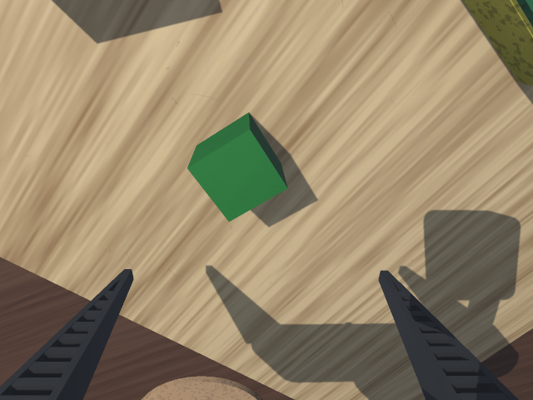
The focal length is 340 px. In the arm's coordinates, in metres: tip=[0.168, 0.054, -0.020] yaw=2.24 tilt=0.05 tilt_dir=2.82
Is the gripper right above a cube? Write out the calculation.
Cube: at (237, 167)
Spot straight below the gripper: (254, 220)
Gap right in the image ≈ -0.007 m
Gap up in the image ≈ 0.043 m
Image right, in the arm's axes = (cos(yaw), sin(yaw)) = (cos(2.24), sin(2.24)) = (-0.620, 0.784)
Image up, in the arm's axes = (-sin(yaw), cos(yaw)) = (-0.784, -0.620)
Move = gap right · image right + gap up · image up = -0.007 · (-0.620, 0.784) + 0.043 · (-0.784, -0.620) = (-0.029, -0.032) m
Target = tip + move = (0.168, 0.054) + (-0.029, -0.032) = (0.139, 0.022) m
Distance to move = √((-0.029)² + (-0.032)²) = 0.043 m
Lined up (within 0.02 m)? 0.043 ≥ 0.02, so no
